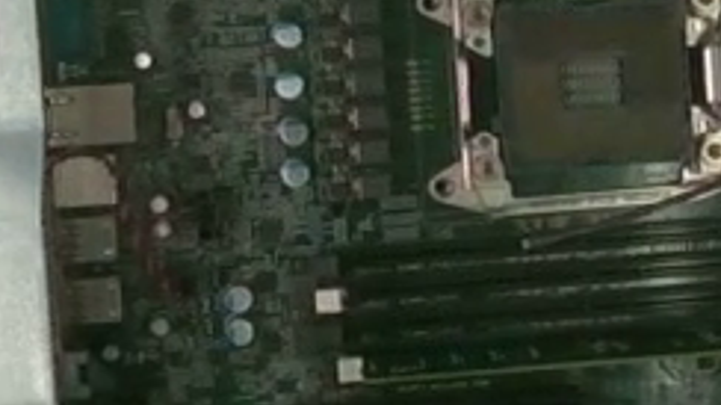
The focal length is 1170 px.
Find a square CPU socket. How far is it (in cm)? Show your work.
Position in the image: (589, 72)
Edge pixels: (497, 88), (689, 88)
Size in the image = 689 − 497 = 192 px
True size ≈ 5.8 cm
Depth = focal length × true size / size in the image = 1170 × 5.8 / 192 = 35.3 cm
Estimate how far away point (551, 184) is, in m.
0.351
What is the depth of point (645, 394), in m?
0.356
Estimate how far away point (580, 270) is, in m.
0.351
